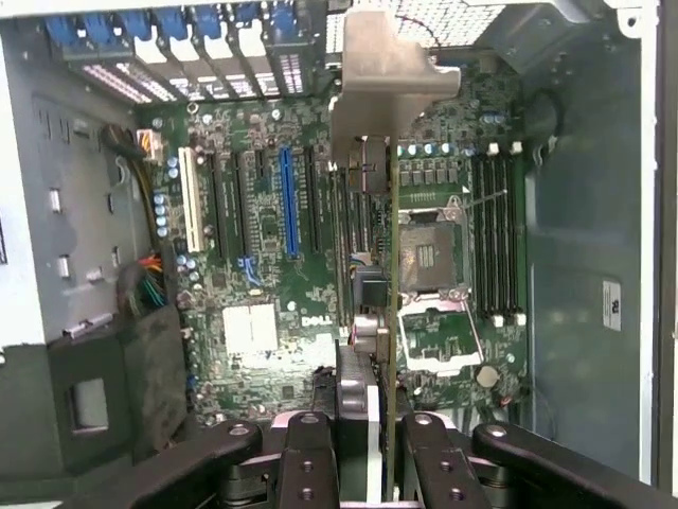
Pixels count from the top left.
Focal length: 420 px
* **point-to-point distance the spot at column 498, row 309–the spot at column 407, row 175 (centimetres):** 14
* **the spot at column 172, row 110 to the spot at column 189, row 68 straight line (centimetres):** 8
* **viewer distance to the spot at column 532, row 30 (centimetres):** 26
* **depth to the spot at column 203, row 15 (centimetres):** 23
* **range to the spot at column 172, row 110 (centimetres):** 35
* **depth margin the spot at column 407, row 175 over the spot at column 189, row 68 (centimetres):** 8
* **Distance (the spot at column 500, row 380, the spot at column 203, row 15) (centimetres):** 36
* **depth at the spot at column 498, row 309 (centimetres):** 37
